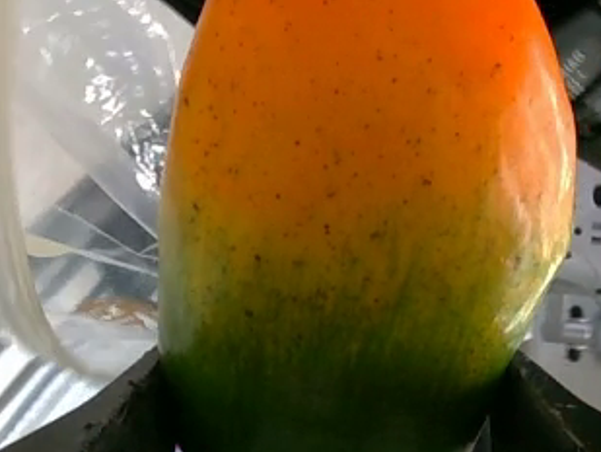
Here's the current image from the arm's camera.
Estimate how far from the lens the spot at pixel (380, 402) is. No need to be exact. Roughly 4 inches
From where this photo was taken, how far away is the spot at pixel (273, 14)? No need to be exact. Roughly 4 inches
What's the distance to the spot at pixel (415, 451) from the camera position? No need to be exact. Roughly 4 inches
From the viewpoint of this shot, is the spot at pixel (570, 441) under 2 inches away? (Y/N) N
Find the distance between the spot at pixel (386, 96) and the spot at pixel (570, 441). No need to be exact. Roughly 2 inches
